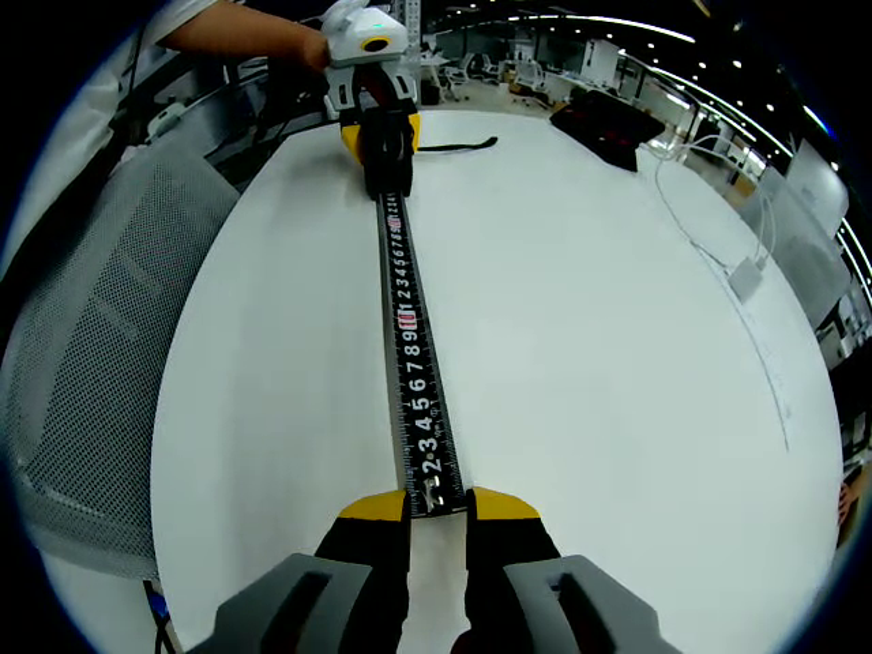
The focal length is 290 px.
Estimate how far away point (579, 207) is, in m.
0.255
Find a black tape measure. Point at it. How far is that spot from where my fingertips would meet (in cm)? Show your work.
Where the fingertips would meet: at (447, 479), depth ~ 12.5 cm
Black tape measure: at (433, 484), depth ~ 11.2 cm
Ahead = object depth - fingertip depth = 11.2 - 12.5 = -1.3 cm
Right of the fingertips ~ -0.6 cm
Down from the fingertips ~ -0.4 cm
Straight-line distance = sqrt(ahead**2 + right**2 + down**2) = sqrt((-1.3)**2 + (-0.6)**2 + (-0.4)**2) = 1.5 cm
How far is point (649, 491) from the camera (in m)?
0.125
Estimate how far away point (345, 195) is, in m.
0.250
